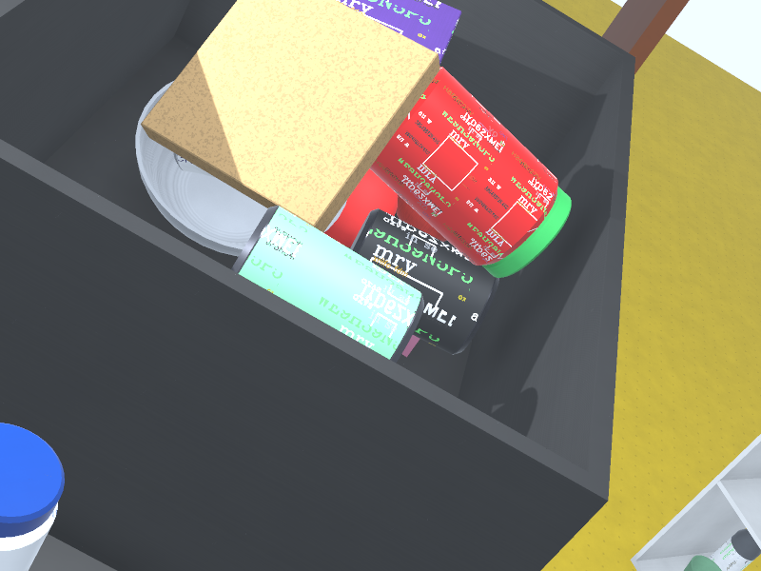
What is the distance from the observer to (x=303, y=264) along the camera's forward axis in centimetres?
66.1

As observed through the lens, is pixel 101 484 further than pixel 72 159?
No

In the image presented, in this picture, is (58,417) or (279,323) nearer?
(279,323)

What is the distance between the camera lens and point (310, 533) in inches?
24.21

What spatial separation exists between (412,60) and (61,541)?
1.180 feet

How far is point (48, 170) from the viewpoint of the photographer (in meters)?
0.538

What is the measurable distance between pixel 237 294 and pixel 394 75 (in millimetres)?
240

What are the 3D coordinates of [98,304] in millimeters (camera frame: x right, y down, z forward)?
(-138, 9, 562)

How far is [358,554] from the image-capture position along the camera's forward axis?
61.6cm

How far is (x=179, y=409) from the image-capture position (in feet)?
1.927

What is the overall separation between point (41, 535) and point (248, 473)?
0.377 feet

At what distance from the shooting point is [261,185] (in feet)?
2.317

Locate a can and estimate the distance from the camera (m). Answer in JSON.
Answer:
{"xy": [434, 275], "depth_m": 0.845}

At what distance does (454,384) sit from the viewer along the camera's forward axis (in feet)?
3.082

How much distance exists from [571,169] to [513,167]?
0.668 feet

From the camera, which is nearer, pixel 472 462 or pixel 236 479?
pixel 472 462

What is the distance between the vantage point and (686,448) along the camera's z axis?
2820mm

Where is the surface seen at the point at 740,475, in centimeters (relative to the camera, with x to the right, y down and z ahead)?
(71.1, 37.5, 226.8)
